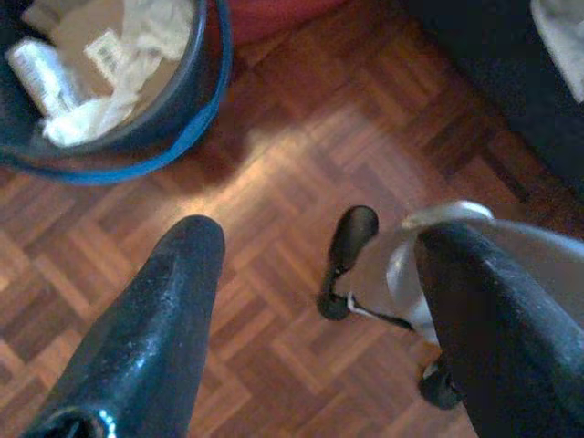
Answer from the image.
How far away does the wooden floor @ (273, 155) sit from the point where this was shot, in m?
0.640 m from the camera.
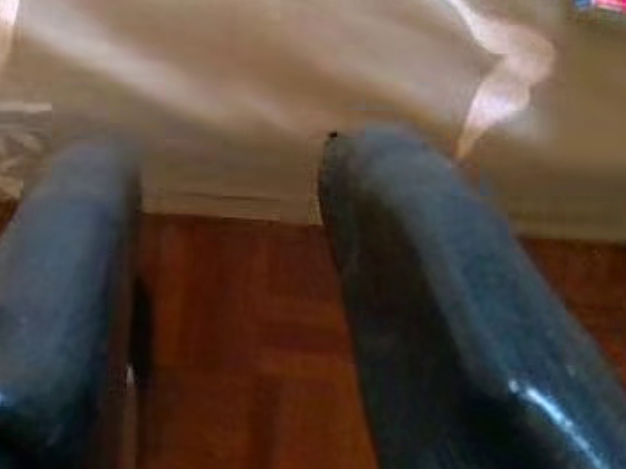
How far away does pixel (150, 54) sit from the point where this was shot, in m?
0.250 m from the camera.
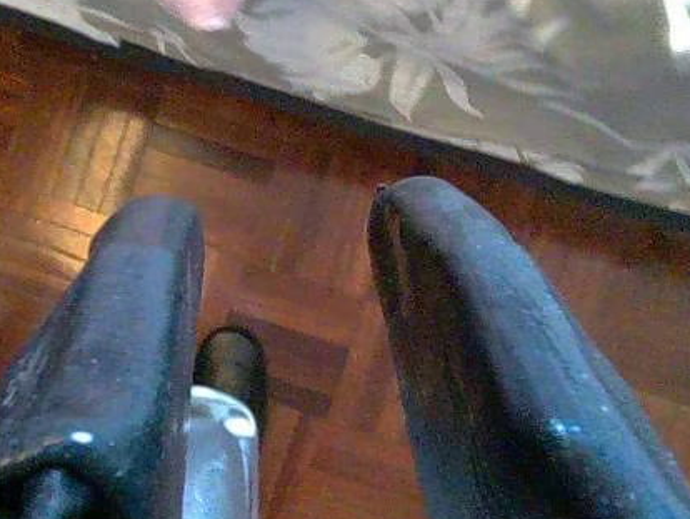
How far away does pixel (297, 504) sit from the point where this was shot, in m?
0.688 m from the camera.
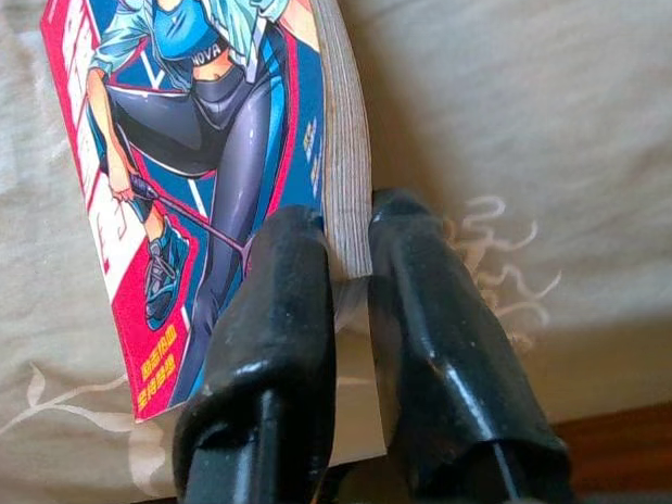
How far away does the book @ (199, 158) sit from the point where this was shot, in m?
0.147 m from the camera.
